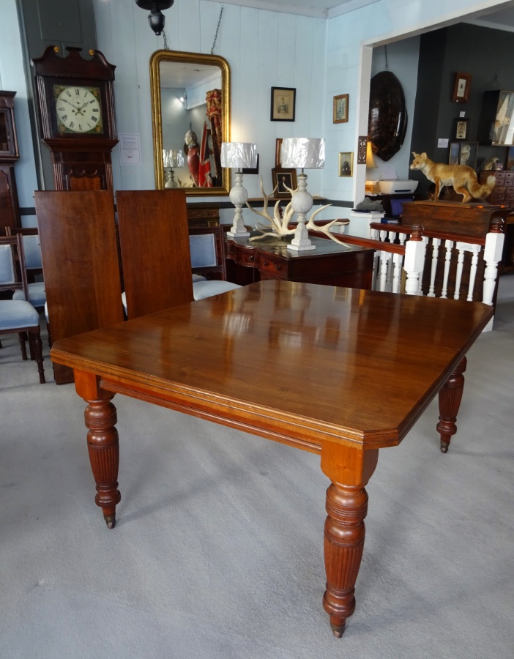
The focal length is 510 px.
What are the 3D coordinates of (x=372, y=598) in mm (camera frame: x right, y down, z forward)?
(351, 819, 1553)

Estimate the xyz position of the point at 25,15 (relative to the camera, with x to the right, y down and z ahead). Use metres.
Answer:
(-1.83, -2.48, 4.03)

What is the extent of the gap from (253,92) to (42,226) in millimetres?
3398

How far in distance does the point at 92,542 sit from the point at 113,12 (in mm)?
4521

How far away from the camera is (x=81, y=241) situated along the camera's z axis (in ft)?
9.21

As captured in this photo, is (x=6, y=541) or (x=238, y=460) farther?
(x=238, y=460)

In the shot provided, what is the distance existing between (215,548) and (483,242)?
10.5 feet

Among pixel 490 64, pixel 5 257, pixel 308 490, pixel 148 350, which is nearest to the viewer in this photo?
pixel 148 350

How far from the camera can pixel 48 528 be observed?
6.10 feet

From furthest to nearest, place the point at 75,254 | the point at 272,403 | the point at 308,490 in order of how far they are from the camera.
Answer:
the point at 75,254 → the point at 308,490 → the point at 272,403

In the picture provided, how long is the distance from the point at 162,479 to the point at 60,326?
118cm

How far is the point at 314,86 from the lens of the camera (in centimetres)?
557

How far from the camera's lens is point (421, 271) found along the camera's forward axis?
12.0 feet

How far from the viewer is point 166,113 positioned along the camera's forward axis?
16.0 ft

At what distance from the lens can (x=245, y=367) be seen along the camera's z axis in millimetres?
1460

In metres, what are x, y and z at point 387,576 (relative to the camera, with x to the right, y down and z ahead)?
(0.42, 0.79, 1.64)

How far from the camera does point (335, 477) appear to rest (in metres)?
1.23

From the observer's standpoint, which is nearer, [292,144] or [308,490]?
[308,490]

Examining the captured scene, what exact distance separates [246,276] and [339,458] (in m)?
3.16

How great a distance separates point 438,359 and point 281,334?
20.5 inches

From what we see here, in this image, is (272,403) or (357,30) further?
(357,30)

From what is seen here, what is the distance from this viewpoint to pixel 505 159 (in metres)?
7.13

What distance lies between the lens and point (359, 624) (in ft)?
4.79
